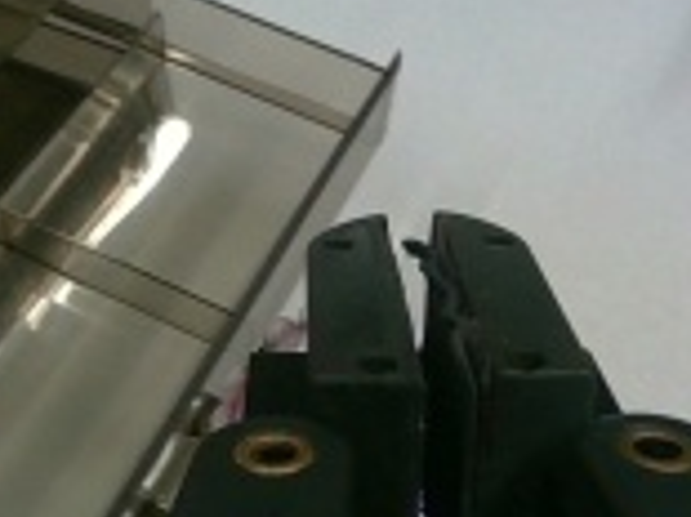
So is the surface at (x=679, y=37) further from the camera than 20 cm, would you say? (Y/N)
Y
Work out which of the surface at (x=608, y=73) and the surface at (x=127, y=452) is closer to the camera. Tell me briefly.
Pretty sure it's the surface at (x=127, y=452).
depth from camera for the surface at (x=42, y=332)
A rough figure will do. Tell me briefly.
Roughly 26 cm.
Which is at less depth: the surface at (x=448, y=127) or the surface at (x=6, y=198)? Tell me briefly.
Pretty sure it's the surface at (x=6, y=198).
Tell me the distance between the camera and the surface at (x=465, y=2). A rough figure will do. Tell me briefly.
34 cm from the camera.
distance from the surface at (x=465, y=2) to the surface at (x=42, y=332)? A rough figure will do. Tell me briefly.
Best guess: 18 cm.
